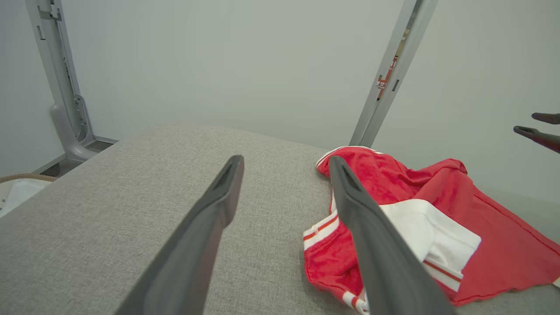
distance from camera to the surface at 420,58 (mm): 592
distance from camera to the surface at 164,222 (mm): 228
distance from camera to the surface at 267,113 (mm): 719
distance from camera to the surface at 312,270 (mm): 191
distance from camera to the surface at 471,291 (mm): 208
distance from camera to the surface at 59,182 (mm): 264
